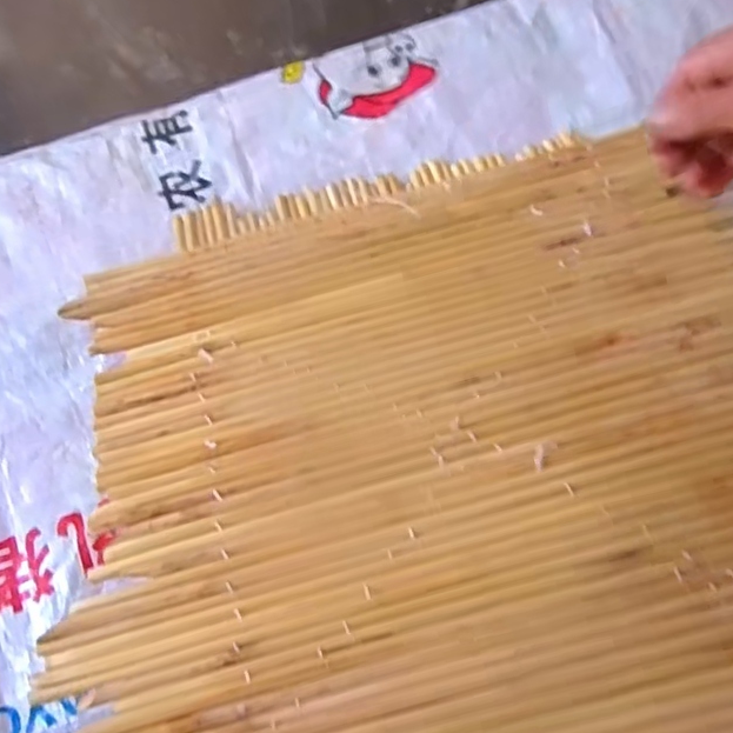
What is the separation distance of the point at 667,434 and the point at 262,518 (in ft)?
0.80

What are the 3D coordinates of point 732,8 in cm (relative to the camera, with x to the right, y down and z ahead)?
(29.3, -27.5, 59.8)

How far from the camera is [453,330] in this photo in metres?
0.46

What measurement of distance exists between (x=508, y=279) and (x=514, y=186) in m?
0.09

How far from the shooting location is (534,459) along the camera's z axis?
395 millimetres

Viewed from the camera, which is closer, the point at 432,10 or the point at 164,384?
the point at 164,384

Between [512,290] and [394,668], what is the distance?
10.24 inches

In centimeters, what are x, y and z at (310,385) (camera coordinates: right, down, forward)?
(-3.5, 1.6, 44.4)

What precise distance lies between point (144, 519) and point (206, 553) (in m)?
0.05

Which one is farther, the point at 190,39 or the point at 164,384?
the point at 190,39

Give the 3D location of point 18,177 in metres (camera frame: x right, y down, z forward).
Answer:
(-0.276, -0.143, 0.594)

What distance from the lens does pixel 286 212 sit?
1.806 feet

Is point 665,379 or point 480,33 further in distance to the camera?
point 480,33

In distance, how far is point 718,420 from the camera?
1.308ft

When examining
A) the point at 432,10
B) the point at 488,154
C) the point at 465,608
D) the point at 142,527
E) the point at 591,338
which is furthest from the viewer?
the point at 432,10

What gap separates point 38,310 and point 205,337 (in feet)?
0.52

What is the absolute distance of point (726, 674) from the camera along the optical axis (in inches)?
12.48

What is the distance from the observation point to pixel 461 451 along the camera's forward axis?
40.3 centimetres

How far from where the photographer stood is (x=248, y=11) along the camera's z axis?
1021 mm

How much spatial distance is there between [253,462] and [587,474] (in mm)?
199

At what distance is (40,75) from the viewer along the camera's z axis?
100.8 cm

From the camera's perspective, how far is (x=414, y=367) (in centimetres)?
44.2

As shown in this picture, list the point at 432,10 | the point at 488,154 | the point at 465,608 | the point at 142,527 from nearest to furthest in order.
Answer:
the point at 465,608 < the point at 142,527 < the point at 488,154 < the point at 432,10
